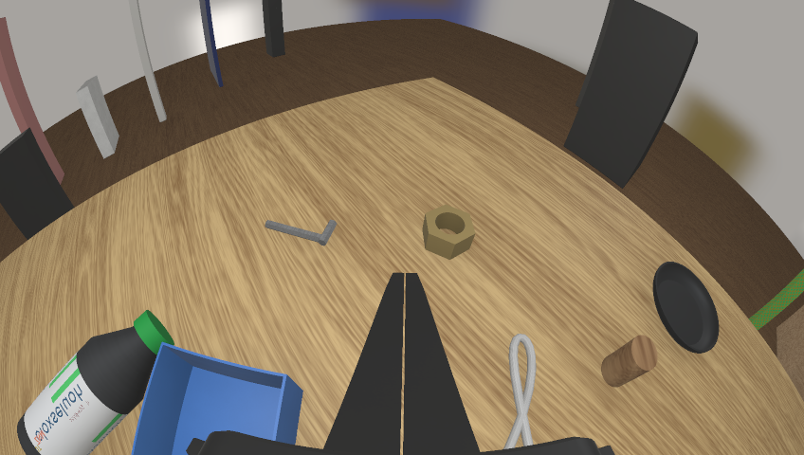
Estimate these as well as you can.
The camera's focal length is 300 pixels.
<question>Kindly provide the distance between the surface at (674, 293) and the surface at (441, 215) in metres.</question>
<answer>Around 0.27 m</answer>
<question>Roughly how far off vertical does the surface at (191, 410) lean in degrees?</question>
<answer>Around 90°</answer>
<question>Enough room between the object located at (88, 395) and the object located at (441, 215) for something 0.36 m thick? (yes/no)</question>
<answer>No</answer>
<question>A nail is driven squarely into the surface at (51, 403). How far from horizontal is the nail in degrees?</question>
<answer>Around 82°</answer>
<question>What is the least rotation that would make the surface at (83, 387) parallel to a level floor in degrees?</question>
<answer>Around 28°</answer>
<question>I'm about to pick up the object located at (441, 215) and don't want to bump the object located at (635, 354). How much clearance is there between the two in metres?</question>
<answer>Around 0.15 m</answer>
